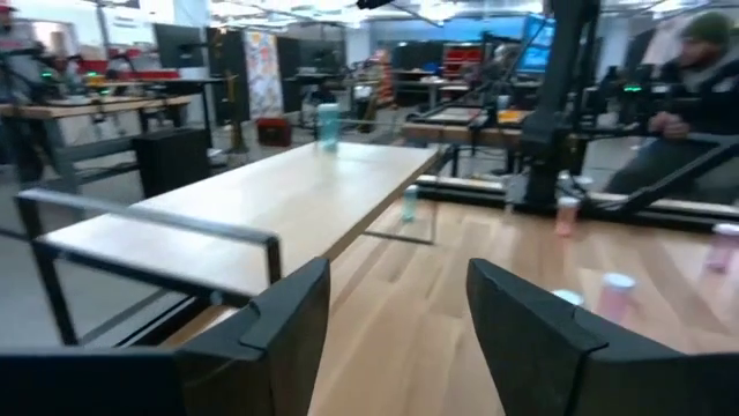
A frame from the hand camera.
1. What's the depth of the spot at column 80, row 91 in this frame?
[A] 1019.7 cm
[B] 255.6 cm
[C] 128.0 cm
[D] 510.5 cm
[B] 255.6 cm
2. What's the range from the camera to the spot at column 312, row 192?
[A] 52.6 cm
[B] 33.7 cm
[B] 33.7 cm
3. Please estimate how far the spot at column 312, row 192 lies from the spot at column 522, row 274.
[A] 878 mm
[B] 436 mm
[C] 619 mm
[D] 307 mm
[D] 307 mm
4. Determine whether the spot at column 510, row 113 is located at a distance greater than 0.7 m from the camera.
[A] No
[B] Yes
[B] Yes
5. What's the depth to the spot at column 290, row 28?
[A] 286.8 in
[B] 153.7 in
[B] 153.7 in
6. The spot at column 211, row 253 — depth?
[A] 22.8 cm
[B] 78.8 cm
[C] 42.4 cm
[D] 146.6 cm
[A] 22.8 cm
